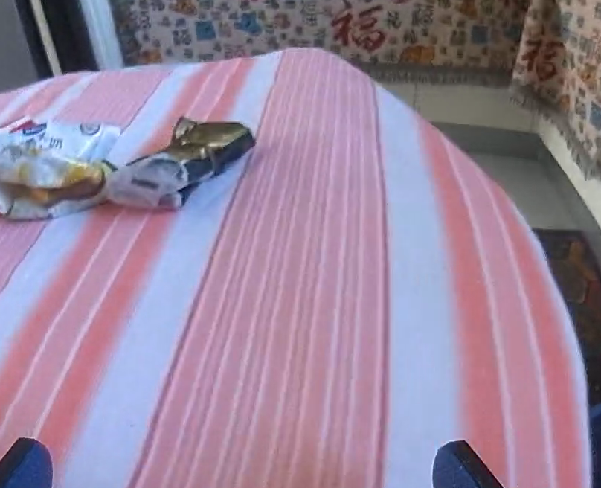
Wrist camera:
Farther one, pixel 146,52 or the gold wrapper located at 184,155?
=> pixel 146,52
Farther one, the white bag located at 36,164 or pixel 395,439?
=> white bag located at 36,164
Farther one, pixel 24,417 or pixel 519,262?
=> pixel 519,262
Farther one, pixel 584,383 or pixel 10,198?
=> pixel 10,198
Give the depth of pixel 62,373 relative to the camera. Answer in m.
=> 0.160
